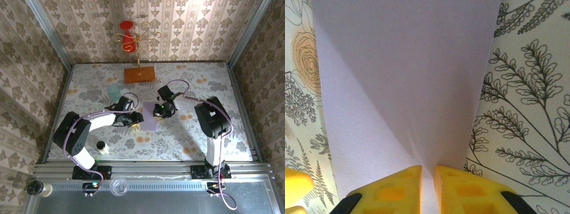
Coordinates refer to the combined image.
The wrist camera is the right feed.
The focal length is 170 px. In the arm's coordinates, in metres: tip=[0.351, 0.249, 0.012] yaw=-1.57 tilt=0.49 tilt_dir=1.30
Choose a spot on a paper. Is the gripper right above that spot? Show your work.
Paper: at (405, 67)
Spot straight below the gripper: (431, 172)
Error right in the picture: about -0.011 m
Error up in the picture: about 0.056 m
Picture right, in the arm's axes = (cos(yaw), sin(yaw)) = (cos(-1.57), sin(-1.57)) = (0.001, -1.000)
Picture up, in the arm's axes = (-sin(yaw), cos(yaw)) = (1.000, 0.001)
Move = error right * picture right + error up * picture up = -0.011 * (0.001, -1.000) + 0.056 * (1.000, 0.001) = (0.056, 0.011) m
New position = tip + move = (0.351, 0.249) + (0.056, 0.011) = (0.407, 0.260) m
Length of the move = sqrt(0.056^2 + 0.011^2) = 0.057 m
Lined up (within 0.02 m)? 0.057 >= 0.02, so no
